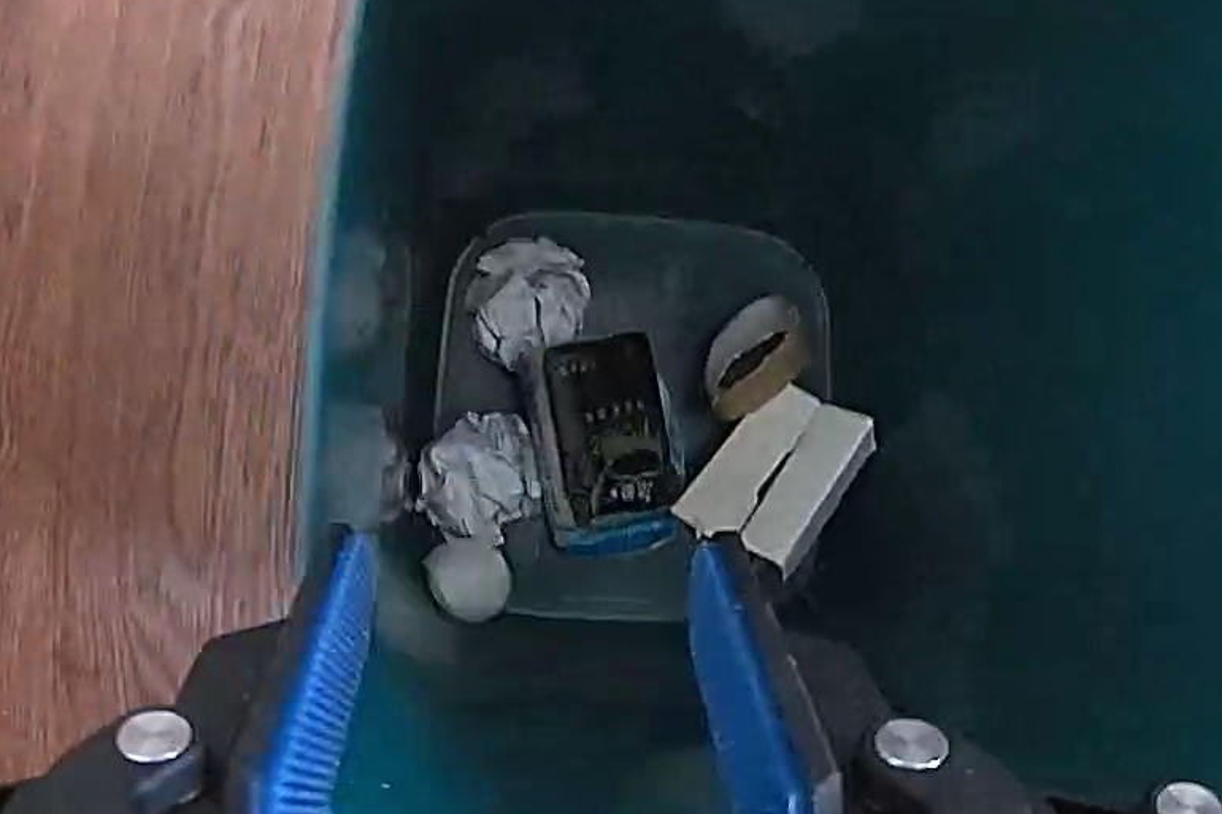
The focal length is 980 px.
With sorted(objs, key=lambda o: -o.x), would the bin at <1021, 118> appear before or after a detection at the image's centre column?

Before

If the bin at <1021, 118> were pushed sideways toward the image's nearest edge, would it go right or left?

Right

